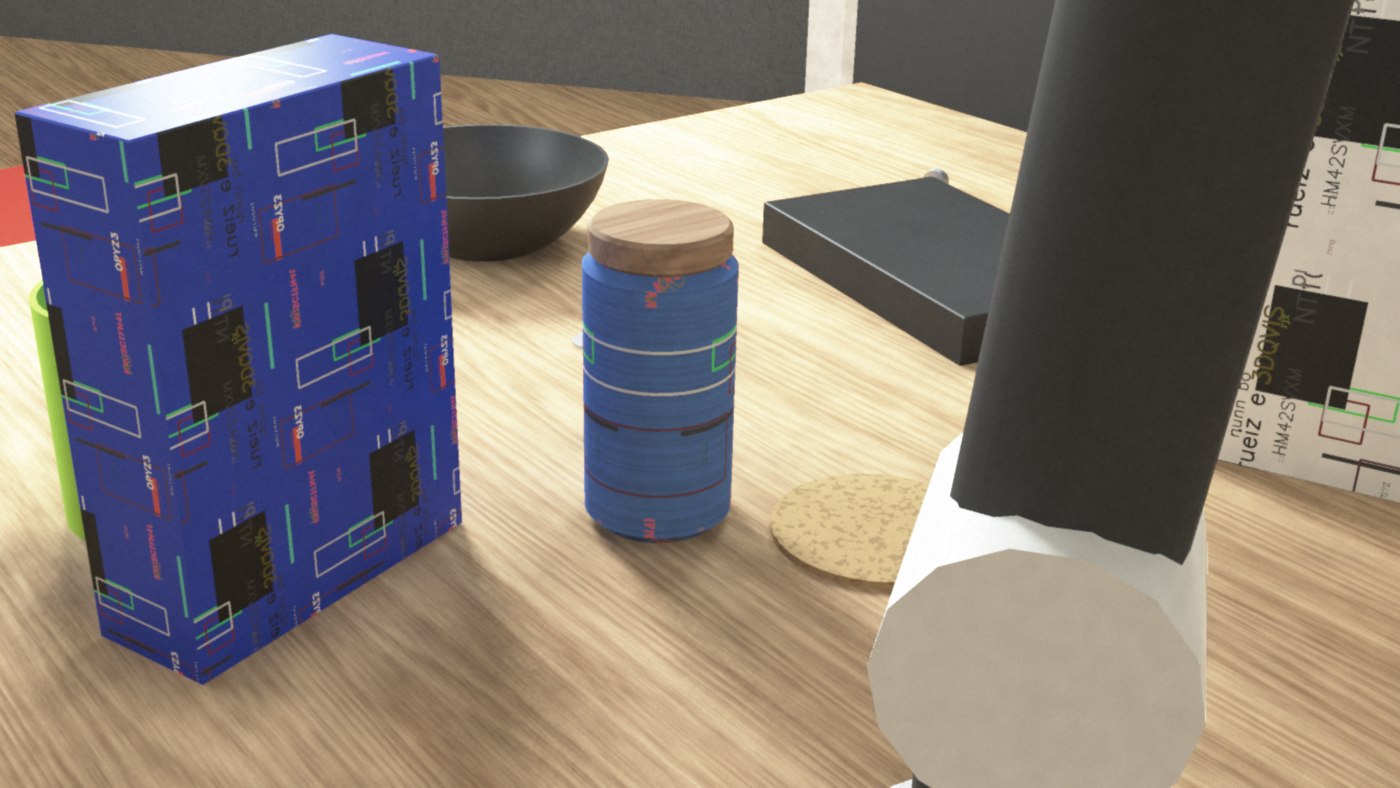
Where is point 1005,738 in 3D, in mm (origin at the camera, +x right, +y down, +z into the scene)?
(80, 90, 417)

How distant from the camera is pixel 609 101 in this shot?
13.888ft

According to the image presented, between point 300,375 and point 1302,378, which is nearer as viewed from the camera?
point 300,375

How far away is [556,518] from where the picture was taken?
75.7 cm

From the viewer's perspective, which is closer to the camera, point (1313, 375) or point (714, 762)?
point (714, 762)

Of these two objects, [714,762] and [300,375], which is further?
[300,375]

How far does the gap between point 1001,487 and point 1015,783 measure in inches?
3.17

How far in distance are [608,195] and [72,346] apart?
638 millimetres

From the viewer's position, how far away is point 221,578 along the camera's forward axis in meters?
0.624

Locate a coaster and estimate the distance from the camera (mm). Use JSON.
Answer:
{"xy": [849, 527], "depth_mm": 747}

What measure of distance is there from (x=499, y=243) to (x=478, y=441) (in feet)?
0.779

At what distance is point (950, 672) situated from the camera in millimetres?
414

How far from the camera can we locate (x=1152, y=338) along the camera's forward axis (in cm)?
37.7

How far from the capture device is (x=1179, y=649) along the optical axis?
392mm

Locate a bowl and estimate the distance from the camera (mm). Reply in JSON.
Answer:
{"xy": [512, 173], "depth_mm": 1148}

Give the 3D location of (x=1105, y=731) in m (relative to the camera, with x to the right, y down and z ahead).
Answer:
(0.104, 0.086, 0.408)

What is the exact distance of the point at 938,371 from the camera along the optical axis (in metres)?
0.920

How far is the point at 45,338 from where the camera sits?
0.689m

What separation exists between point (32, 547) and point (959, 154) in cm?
83.0
